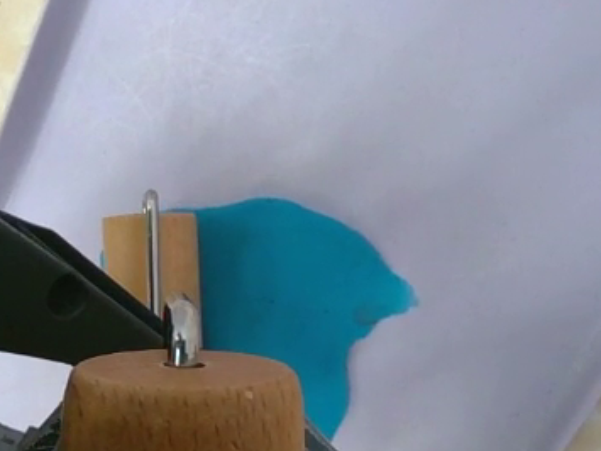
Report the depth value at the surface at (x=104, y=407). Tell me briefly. It's about 0.081 m away.
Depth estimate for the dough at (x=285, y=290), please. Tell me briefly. I'd estimate 0.244 m.
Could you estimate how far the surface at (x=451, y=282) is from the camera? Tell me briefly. It's 0.227 m away.
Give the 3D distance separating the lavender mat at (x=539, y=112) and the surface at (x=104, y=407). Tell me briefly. ~0.173 m
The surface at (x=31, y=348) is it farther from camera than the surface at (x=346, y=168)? no
